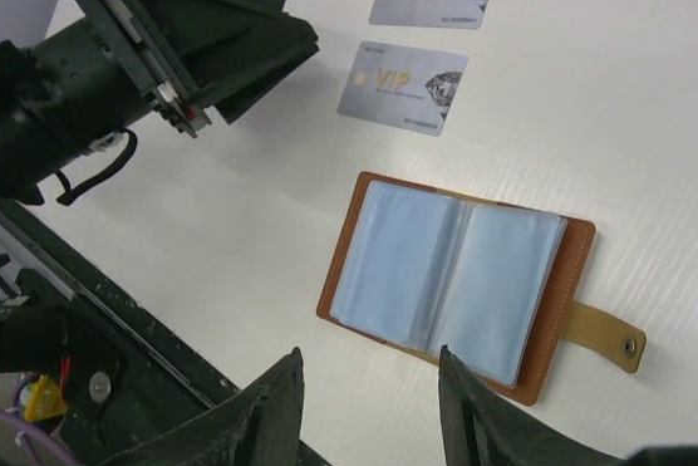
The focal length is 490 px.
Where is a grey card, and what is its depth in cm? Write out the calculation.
Location: (402, 86)
Opposite edges: (393, 126), (411, 48)
Size in pixels = √((411 - 393)² + (126 - 48)²) = 80 px
True size ≈ 5.4 cm
Depth = focal length × true size / size in pixels = 490 × 5.4 / 80 = 33.1 cm
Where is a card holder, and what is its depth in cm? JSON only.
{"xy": [416, 220], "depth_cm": 30.5}
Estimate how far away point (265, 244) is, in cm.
37.4
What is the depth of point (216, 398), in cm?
38.6
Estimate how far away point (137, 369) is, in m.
0.43
